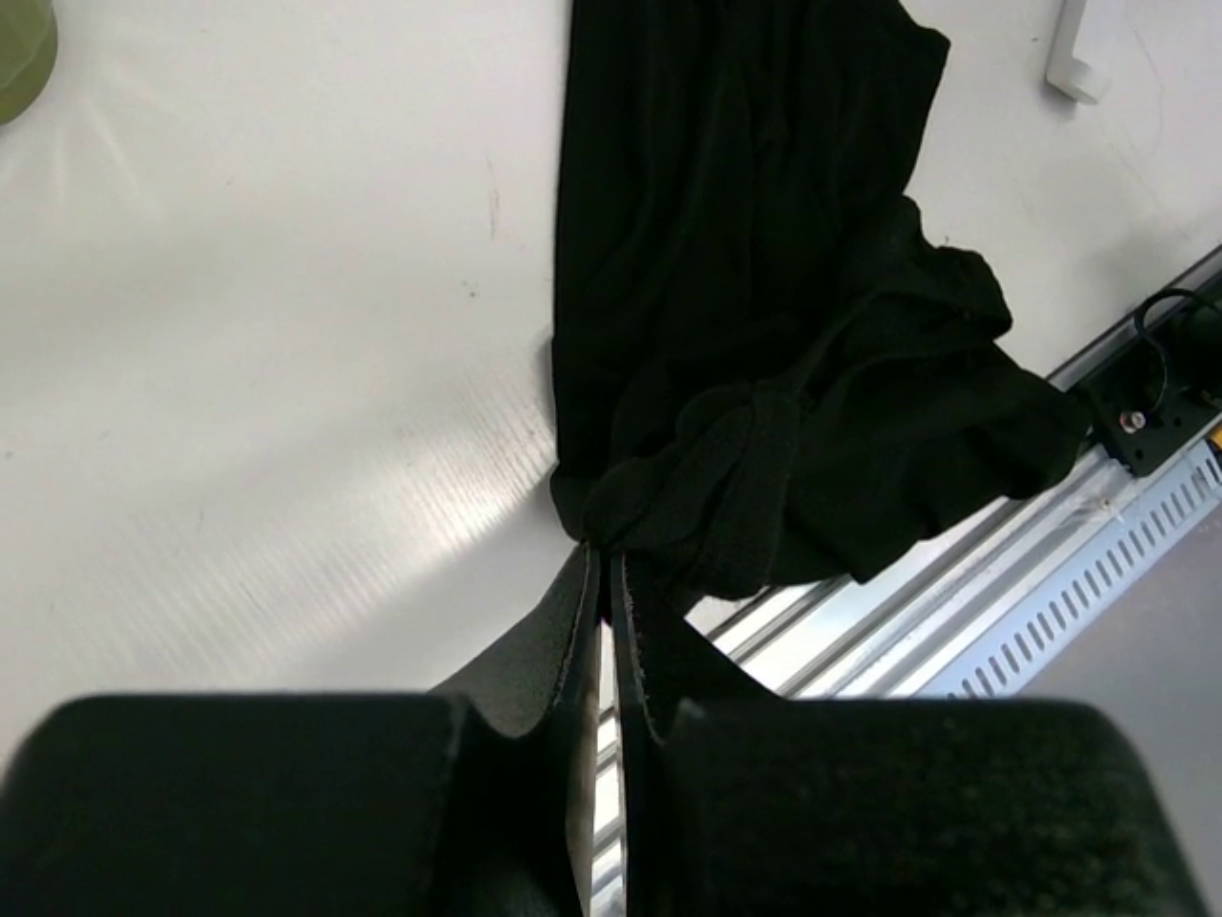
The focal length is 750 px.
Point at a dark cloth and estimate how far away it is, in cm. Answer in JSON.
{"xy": [804, 373], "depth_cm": 33.7}
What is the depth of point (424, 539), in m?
0.340
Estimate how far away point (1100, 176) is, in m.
0.485
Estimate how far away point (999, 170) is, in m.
0.461
